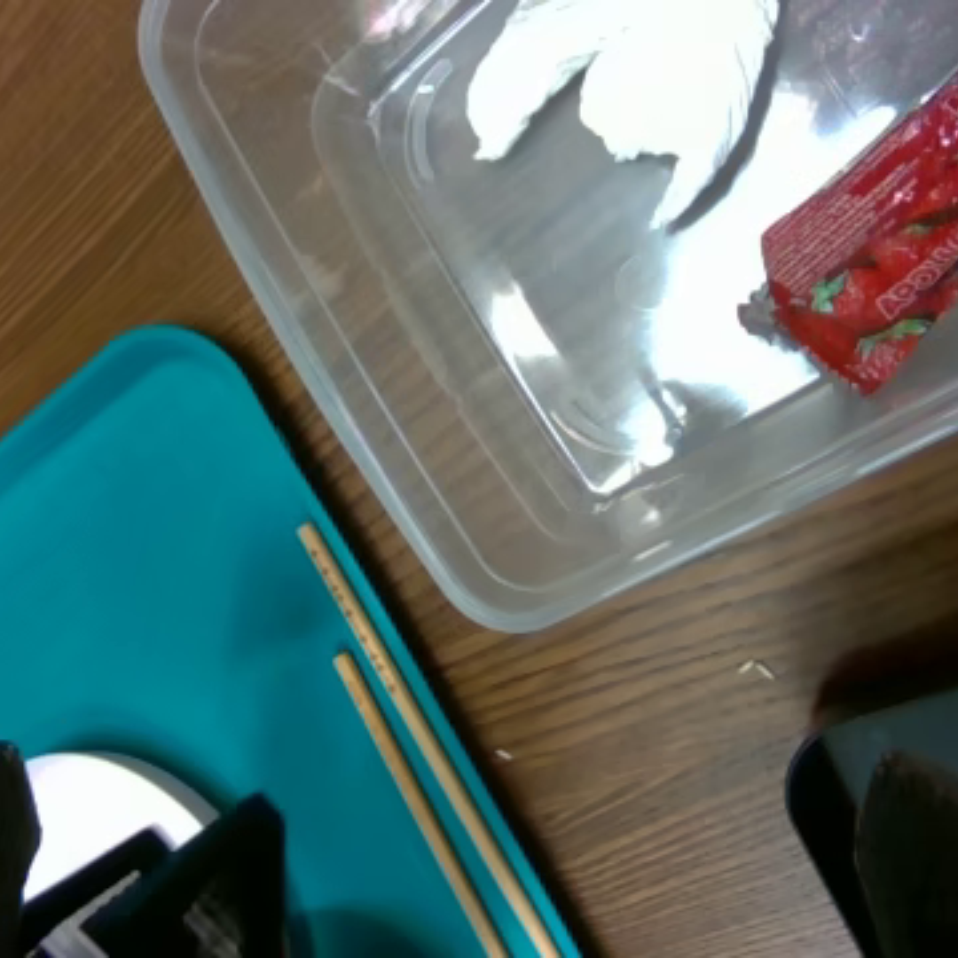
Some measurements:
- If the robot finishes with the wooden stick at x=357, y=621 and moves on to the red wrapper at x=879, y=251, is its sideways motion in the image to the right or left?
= right
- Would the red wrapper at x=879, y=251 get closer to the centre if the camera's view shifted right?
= yes
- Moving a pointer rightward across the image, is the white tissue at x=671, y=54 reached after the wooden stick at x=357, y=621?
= yes
